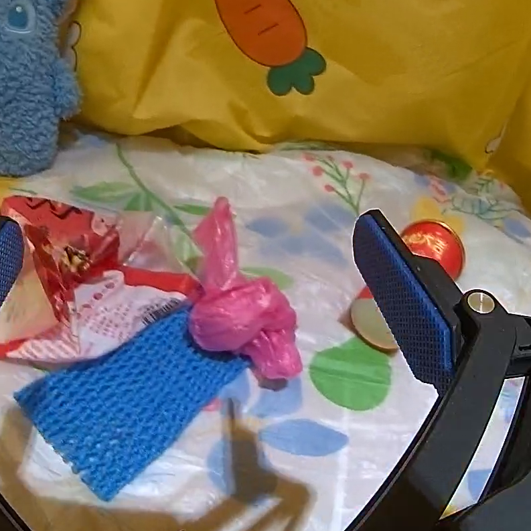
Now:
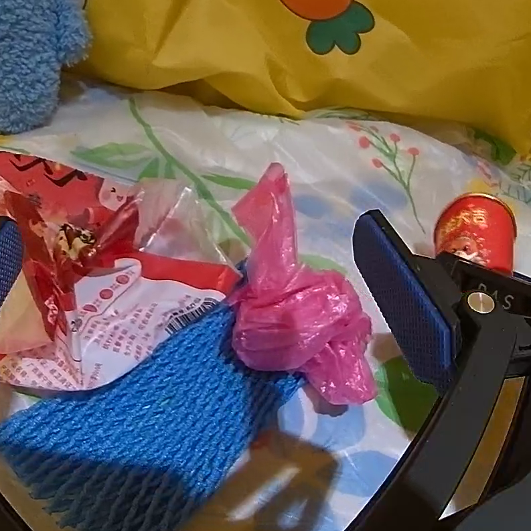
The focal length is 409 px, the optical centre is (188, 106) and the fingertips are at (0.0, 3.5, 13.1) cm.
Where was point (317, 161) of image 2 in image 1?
[276, 189]
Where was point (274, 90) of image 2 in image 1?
[238, 130]
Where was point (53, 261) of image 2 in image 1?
[59, 271]
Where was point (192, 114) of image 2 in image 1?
[169, 154]
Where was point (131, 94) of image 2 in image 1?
[118, 139]
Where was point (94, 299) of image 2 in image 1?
[89, 300]
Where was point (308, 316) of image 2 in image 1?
[241, 309]
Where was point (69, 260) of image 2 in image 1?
[70, 271]
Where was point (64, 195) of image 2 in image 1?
[65, 225]
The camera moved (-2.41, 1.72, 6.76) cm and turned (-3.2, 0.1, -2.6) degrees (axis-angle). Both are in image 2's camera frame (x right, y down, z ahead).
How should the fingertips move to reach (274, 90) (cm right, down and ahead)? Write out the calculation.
Same point in image 1: (238, 130)
Lens distortion: small
With the camera's turn undone = (238, 130) rotated by (3.2, -0.1, 2.6) degrees = (237, 109)
Shift in x = 237 - 274 = -37 px
Pixels from centre = 237 - 188 = 49 px
Depth = (focal length * move right - pixels from centre * move ahead) / shift = (409 * (-2.41) - 49 * 6.76) / (-37) = (-985.69 - 331.24) / (-37) = -1316.93 / (-37) = 35.6 cm
Right of the camera = (x - centre x) * depth / focal length = (274 - 188) * 35.6 / 409 = 7.5 cm
Down from the camera = (y - centre y) * depth / focal length = (90 - 106) * 35.6 / 409 = -1.4 cm
Offset = (right, down, depth) - fingertips = (7.5, -1.4, 35.6) - (0.0, 3.5, 13.1) = (7.5, -4.9, 22.5) cm
Would closing now pinch that exact spot? no
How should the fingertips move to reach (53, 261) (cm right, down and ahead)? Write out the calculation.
Same point in image 1: (59, 271)
Lens distortion: too large to triangulate
Estimated depth: about 14.1 cm
Right of the camera: about -5.1 cm
Down from the camera: about 5.9 cm
Offset = (right, down, depth) - fingertips = (-5.1, 5.9, 14.1) - (0.0, 3.5, 13.1) = (-5.1, 2.4, 1.0) cm
Would closing now pinch that exact spot? no
